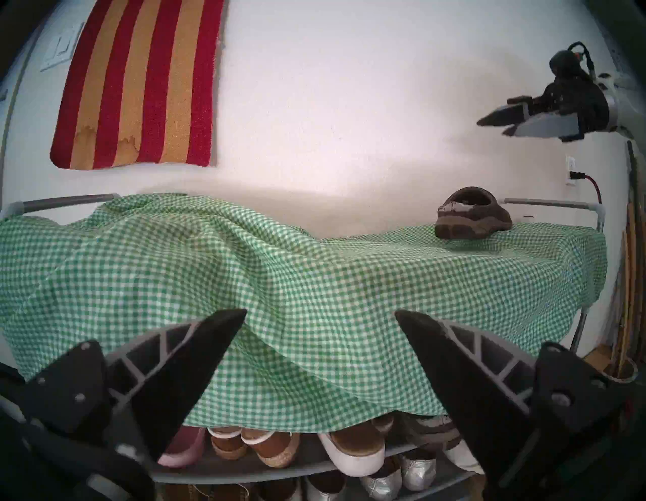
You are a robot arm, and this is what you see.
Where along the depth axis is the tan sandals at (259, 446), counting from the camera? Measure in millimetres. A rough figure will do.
265 mm

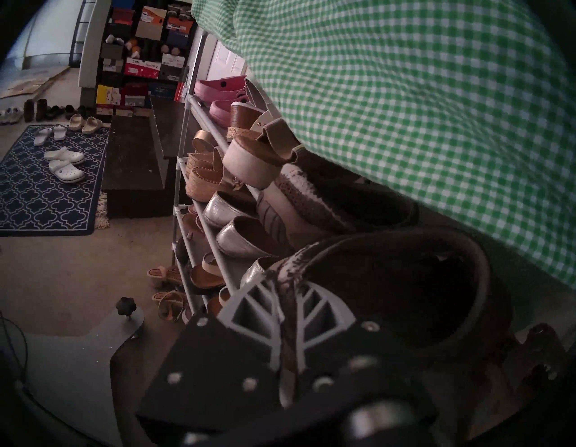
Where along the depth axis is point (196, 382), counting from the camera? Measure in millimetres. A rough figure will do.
53 mm

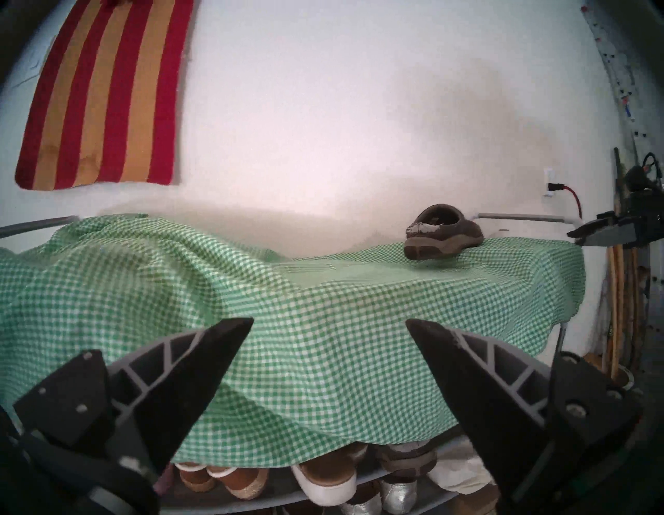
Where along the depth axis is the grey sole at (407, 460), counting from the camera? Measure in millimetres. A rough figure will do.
274 mm

